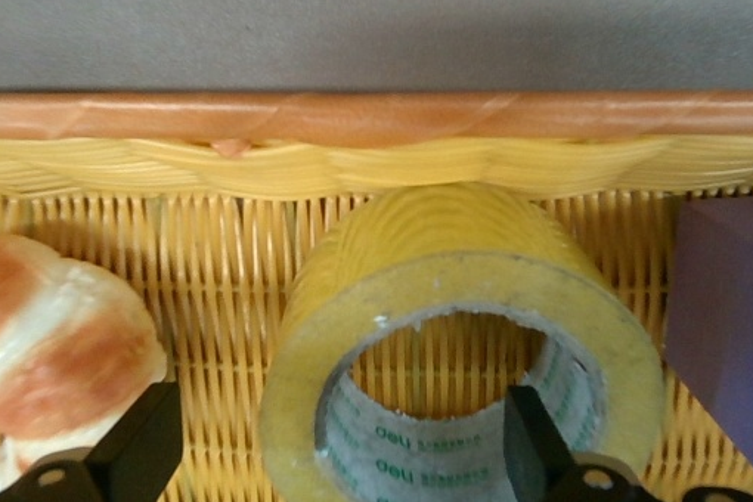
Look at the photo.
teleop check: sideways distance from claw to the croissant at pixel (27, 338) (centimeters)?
8.9 left
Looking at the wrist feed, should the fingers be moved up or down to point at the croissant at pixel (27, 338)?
up
